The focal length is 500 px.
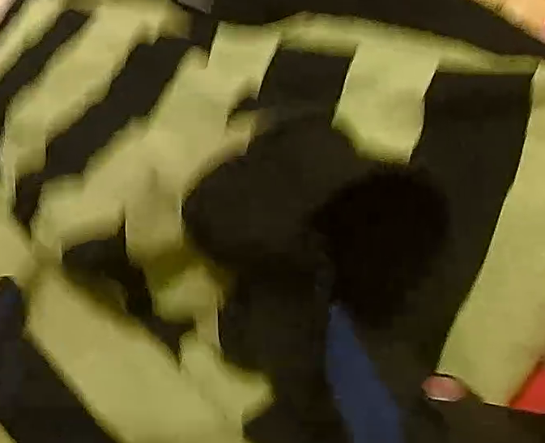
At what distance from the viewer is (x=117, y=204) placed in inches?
8.23

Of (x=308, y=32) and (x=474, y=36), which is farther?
(x=308, y=32)

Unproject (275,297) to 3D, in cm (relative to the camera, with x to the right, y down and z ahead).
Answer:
(0.1, 2.5, 16.1)

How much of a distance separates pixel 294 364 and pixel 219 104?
0.422 ft

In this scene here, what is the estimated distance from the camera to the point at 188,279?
190mm

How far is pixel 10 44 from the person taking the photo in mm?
303

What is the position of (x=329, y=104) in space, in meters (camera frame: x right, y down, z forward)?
(0.026, -0.051, 0.215)

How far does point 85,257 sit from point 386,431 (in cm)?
16.1

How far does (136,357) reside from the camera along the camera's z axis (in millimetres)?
194

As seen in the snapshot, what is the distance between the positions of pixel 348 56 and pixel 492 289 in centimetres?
12.5

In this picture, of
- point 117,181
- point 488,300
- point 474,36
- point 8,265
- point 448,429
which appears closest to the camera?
point 448,429

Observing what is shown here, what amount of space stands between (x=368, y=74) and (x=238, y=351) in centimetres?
12.9

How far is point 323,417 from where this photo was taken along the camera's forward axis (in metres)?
0.14

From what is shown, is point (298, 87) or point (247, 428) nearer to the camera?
point (247, 428)

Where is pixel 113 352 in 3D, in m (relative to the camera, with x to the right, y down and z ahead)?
(-0.065, 0.057, 0.199)

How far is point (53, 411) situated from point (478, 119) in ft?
0.68

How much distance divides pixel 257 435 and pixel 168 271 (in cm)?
7.6

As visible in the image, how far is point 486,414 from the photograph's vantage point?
81mm

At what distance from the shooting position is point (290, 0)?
251 millimetres

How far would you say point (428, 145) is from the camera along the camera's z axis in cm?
18.7

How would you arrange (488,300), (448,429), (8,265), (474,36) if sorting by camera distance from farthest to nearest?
(8,265) → (474,36) → (488,300) → (448,429)

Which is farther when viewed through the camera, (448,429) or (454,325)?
(454,325)

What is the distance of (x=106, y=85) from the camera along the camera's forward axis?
26.0cm
